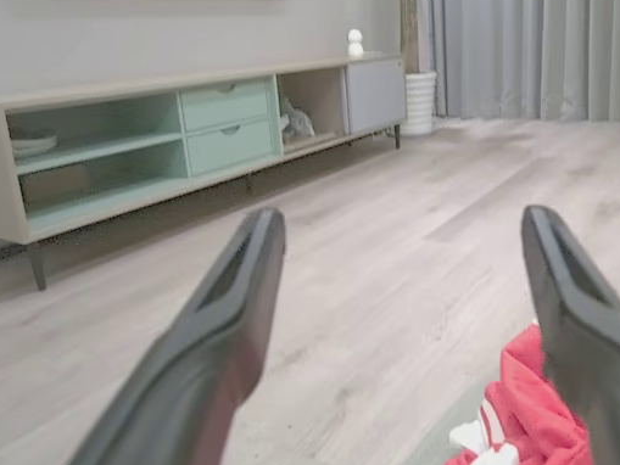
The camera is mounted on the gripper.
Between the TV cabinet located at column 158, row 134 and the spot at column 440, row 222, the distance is 3.2 feet.
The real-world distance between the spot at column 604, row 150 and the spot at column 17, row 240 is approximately 8.1 feet.
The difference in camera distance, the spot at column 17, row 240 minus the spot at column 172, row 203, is -2.6 feet.
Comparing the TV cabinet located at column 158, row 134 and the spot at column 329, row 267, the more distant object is the TV cabinet located at column 158, row 134.
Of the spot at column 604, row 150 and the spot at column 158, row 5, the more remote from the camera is the spot at column 604, row 150.
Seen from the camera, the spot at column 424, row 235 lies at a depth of 6.1 feet.
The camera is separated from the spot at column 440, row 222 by 6.4 feet.
